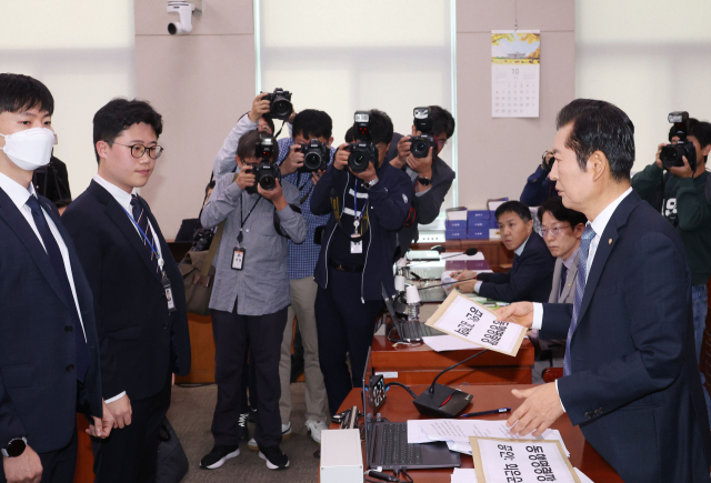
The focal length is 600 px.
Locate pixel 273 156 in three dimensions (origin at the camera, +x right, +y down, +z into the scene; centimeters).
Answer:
(-39, -41, 286)

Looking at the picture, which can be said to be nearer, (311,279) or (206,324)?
(311,279)

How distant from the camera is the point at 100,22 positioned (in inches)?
197

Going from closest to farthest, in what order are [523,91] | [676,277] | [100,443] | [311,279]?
[676,277] < [100,443] < [311,279] < [523,91]

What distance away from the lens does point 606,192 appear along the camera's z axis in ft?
4.51

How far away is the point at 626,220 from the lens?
1.33 m

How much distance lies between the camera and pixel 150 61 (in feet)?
15.9

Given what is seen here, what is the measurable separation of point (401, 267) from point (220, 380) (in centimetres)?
114

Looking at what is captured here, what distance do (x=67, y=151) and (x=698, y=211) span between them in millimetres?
4765

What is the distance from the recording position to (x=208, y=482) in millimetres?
2820

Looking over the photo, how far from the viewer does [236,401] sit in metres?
2.90

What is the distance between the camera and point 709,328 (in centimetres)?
350

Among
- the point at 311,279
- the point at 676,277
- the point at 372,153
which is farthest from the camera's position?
the point at 311,279

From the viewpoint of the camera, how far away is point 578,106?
4.70 ft

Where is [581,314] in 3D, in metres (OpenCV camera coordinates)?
(0.52, 0.17, 1.37)

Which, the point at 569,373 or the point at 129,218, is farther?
the point at 129,218

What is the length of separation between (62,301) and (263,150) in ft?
4.87

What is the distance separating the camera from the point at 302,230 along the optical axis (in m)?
2.90

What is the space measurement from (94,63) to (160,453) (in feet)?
12.3

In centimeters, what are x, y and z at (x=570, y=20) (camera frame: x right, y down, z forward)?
(173, -178, 483)

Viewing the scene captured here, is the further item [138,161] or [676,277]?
[138,161]

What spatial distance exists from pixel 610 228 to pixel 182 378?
11.3ft

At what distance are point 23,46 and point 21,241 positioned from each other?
4.46 metres
